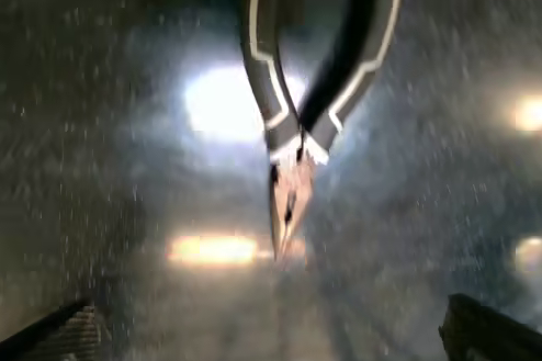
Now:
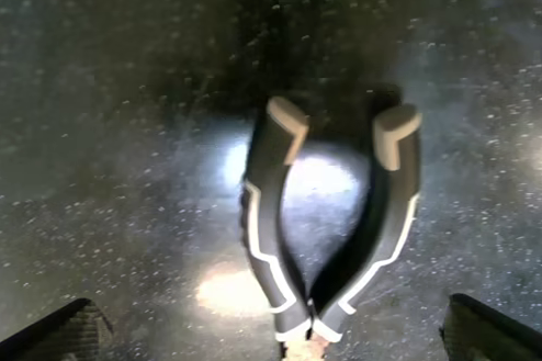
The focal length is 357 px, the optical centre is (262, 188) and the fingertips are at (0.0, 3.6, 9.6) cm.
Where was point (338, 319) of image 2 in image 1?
[327, 134]
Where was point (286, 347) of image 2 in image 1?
[278, 172]
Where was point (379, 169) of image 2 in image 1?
out of view
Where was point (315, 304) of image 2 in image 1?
[304, 126]
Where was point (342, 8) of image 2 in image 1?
out of view
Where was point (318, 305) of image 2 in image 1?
[308, 125]
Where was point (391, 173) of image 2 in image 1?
out of view
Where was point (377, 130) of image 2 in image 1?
out of view
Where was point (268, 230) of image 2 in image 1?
[266, 28]
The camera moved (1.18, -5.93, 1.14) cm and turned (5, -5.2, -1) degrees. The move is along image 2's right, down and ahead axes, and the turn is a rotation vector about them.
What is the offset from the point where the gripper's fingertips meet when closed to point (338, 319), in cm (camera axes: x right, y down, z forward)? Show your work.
In image 1: (327, 134)
Lens distortion: small
With the camera's turn undone = (327, 134) rotated by (-5, 5.2, 1) degrees = (361, 166)
Parallax in y = 166 - 319 = -153 px
Pixels from centre = 166 - 188 = -22 px
Depth = (focal length * move down - pixels from centre * move ahead) / parallax = (357 * (-5.93) - (-22) * 1.14) / (-153) = (-2117.01 - (-25.08)) / (-153) = -2091.93 / (-153) = 13.7 cm
Right of the camera = (x - centre x) * depth / focal length = (338 - 262) * 13.7 / 357 = 2.9 cm
Down from the camera = (y - centre y) * depth / focal length = (319 - 188) * 13.7 / 357 = 5.0 cm
From the fingertips = (right, down, depth) - fingertips = (2.9, 5.0, 13.7) - (0.0, 3.6, 9.6) = (2.9, 1.4, 4.1) cm
Between the fingers? no
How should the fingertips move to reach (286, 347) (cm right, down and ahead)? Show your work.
In image 1: (278, 172)
Lens distortion: small
With the camera's turn undone = (278, 172) rotated by (-5, 5.2, 1) degrees = (311, 204)
Parallax in y = 204 - 347 = -143 px
Pixels from centre = 204 - 188 = 16 px
Depth = (focal length * move down - pixels from centre * move ahead) / parallax = (357 * (-5.93) - 16 * 1.14) / (-143) = (-2117.01 - 18.24) / (-143) = -2135.25 / (-143) = 14.9 cm
Right of the camera = (x - centre x) * depth / focal length = (286 - 262) * 14.9 / 357 = 1.0 cm
Down from the camera = (y - centre y) * depth / focal length = (347 - 188) * 14.9 / 357 = 6.6 cm
From the fingertips = (right, down, depth) - fingertips = (1.0, 6.6, 14.9) - (0.0, 3.6, 9.6) = (1.0, 3.0, 5.3) cm
Between the fingers? no
